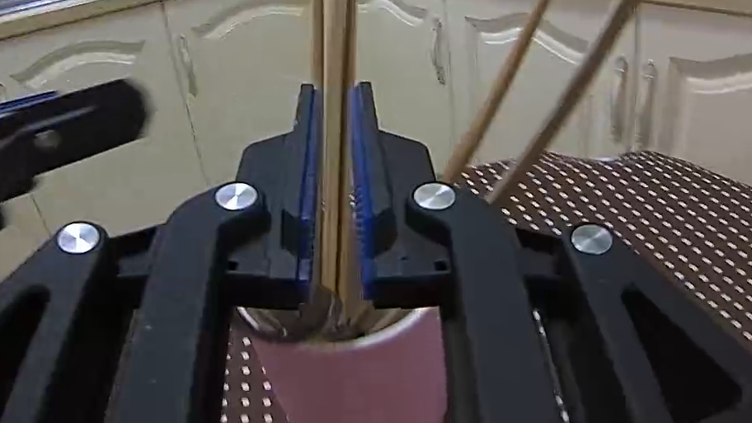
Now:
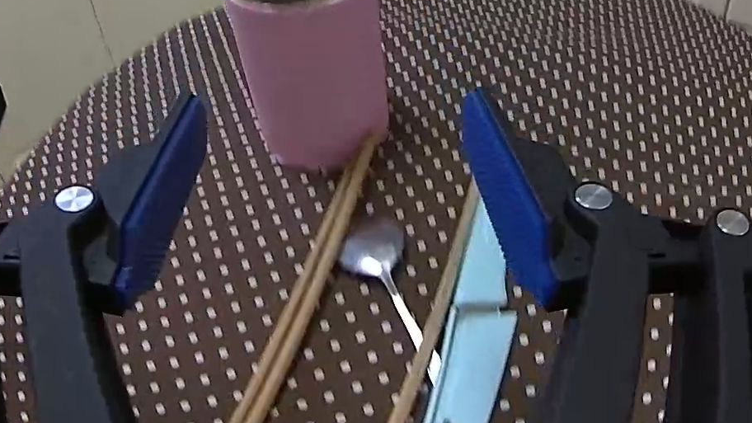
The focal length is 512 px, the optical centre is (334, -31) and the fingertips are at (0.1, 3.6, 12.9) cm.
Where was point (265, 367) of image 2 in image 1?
out of view
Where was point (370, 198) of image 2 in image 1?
out of view
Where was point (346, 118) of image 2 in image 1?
out of view
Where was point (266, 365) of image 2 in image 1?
out of view
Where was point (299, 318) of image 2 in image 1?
out of view
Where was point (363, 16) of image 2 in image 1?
[417, 347]
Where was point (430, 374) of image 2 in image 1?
out of view
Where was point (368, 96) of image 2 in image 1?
[413, 414]
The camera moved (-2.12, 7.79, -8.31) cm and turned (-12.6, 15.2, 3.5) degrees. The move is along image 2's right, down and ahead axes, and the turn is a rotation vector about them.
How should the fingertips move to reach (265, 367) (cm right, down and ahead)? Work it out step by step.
Same point in image 1: out of view, so can't triangulate
Depth by eye ≈ 16.3 cm
Right of the camera ≈ -2.9 cm
Down from the camera ≈ 16.6 cm
From the fingertips = (right, down, depth) - fingertips = (-2.9, 16.6, 16.3) - (0.1, 3.6, 12.9) = (-3.0, 13.0, 3.4) cm
Would closing now pinch that exact spot? no
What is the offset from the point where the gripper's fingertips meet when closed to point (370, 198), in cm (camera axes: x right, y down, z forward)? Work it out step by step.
Same point in image 1: out of view, so can't triangulate
Depth by eye ≈ 25.5 cm
Right of the camera ≈ 1.9 cm
Down from the camera ≈ 12.4 cm
From the fingertips = (right, down, depth) - fingertips = (1.9, 12.4, 25.5) - (0.1, 3.6, 12.9) = (1.8, 8.8, 12.6) cm
Would closing now pinch that exact spot? no
